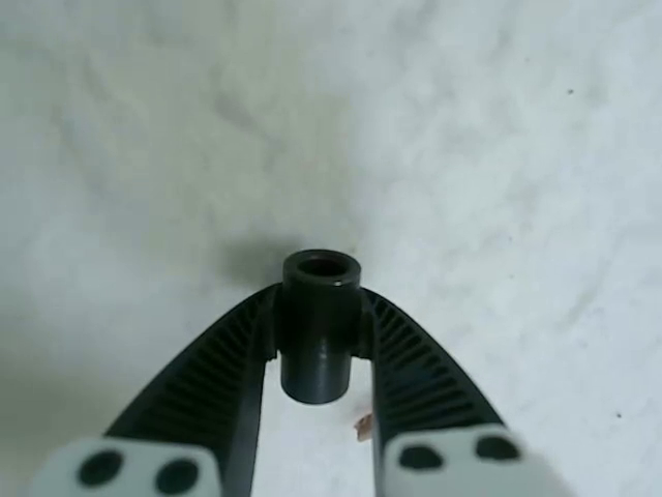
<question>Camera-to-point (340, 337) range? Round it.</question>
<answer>Maybe 0.12 m.</answer>
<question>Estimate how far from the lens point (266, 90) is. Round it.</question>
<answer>I'd estimate 0.12 m.</answer>
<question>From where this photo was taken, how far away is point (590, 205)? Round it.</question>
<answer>Depth: 0.14 m.</answer>
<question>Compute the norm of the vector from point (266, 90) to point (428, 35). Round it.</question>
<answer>About 0.04 m apart.</answer>
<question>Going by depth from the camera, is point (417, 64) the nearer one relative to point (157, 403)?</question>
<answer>Nope.</answer>
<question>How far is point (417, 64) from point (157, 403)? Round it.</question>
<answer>My estimate is 0.10 m.</answer>
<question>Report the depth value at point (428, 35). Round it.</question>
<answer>About 0.12 m from the camera.</answer>
